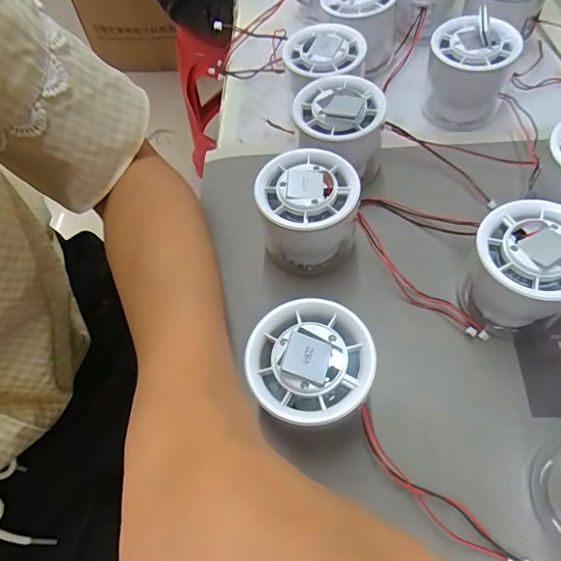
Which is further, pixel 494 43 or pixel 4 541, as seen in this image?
pixel 4 541

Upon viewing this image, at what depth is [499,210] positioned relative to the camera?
223 millimetres

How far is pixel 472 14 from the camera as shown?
308mm

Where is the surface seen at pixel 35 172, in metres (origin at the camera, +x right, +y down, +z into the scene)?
(-0.147, -0.065, 0.274)

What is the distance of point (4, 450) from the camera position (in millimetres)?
287

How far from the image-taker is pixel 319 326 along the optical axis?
0.653 feet

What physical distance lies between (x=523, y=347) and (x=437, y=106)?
0.20 metres

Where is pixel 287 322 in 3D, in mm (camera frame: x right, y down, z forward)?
(4, 20, 206)

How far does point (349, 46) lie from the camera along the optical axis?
1.022 ft

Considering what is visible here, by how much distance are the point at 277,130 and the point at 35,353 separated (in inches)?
9.18

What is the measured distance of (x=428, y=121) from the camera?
341mm

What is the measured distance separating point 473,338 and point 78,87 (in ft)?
0.85

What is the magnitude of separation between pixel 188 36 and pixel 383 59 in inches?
32.29

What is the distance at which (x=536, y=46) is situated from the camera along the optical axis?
356 mm

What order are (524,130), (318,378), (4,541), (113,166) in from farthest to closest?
(4,541) > (524,130) > (113,166) > (318,378)

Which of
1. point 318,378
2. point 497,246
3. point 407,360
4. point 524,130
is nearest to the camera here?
point 318,378

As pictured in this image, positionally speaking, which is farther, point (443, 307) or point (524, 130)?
point (524, 130)

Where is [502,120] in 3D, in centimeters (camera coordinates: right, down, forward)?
(16.3, -11.7, 32.1)

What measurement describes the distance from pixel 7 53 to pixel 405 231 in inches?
9.29

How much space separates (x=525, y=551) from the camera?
0.620ft

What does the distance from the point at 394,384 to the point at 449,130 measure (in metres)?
0.20

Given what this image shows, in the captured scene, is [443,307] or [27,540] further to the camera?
[27,540]

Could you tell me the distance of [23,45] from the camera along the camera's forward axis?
0.719 feet
